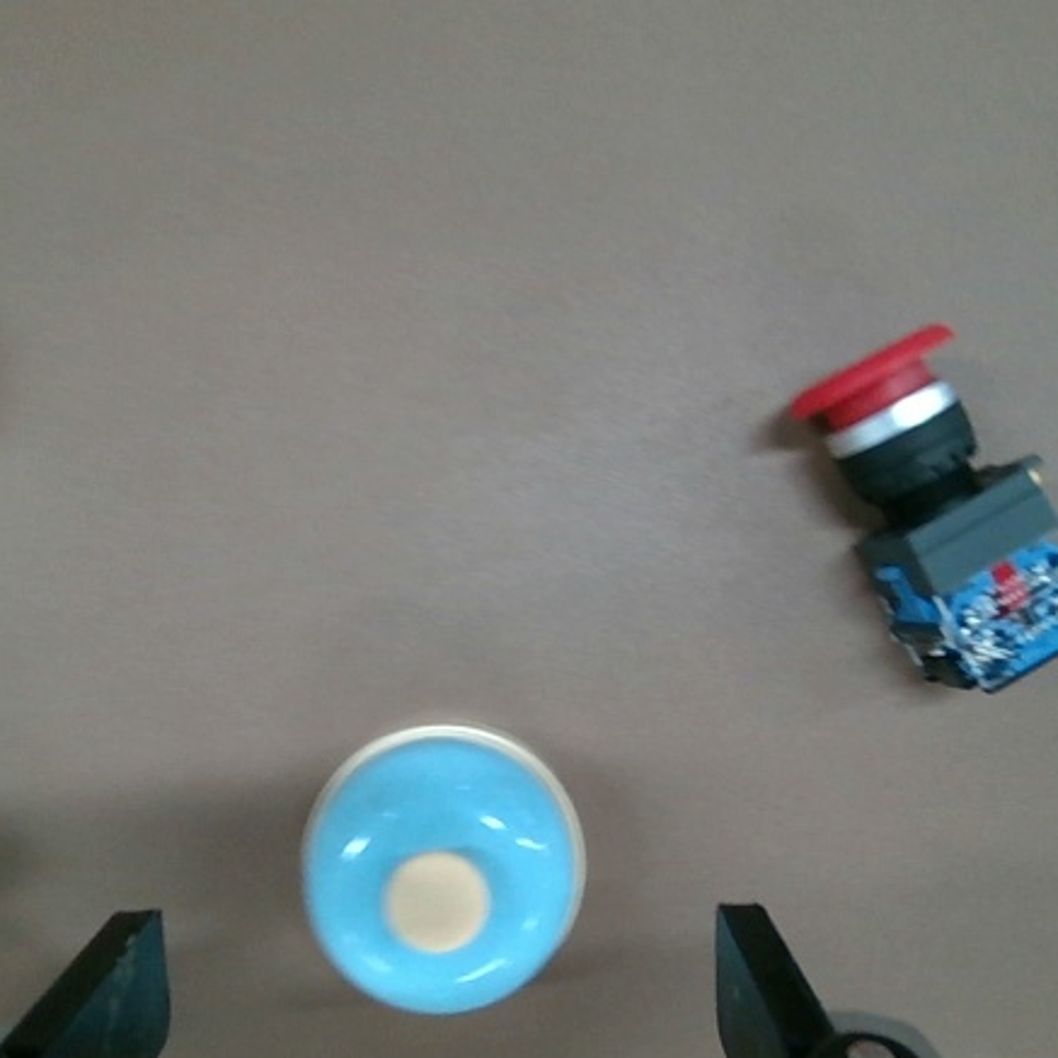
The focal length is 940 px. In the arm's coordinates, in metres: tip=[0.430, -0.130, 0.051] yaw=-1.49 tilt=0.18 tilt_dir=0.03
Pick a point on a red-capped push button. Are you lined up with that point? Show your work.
Red-capped push button: pixel (892, 374)
Going straight down, the gripper lands at: (447, 880)
Gap right in the picture ≈ 0.096 m
Gap up in the picture ≈ 0.107 m
Picture right, in the arm's axes = (cos(yaw), sin(yaw)) = (cos(-1.49), sin(-1.49)) = (0.081, -0.997)
Picture up, in the arm's axes = (-sin(yaw), cos(yaw)) = (0.997, 0.081)
Move = gap right × picture right + gap up × picture up = 0.096 × (0.081, -0.997) + 0.107 × (0.997, 0.081) = (0.114, -0.087) m
Target = tip + move = (0.430, -0.130) + (0.114, -0.087) = (0.544, -0.217) m
Distance to move = √(0.114² + (-0.087)²) = 0.143 m
Lined up (within 0.02 m)? 0.143 ≥ 0.02, so no
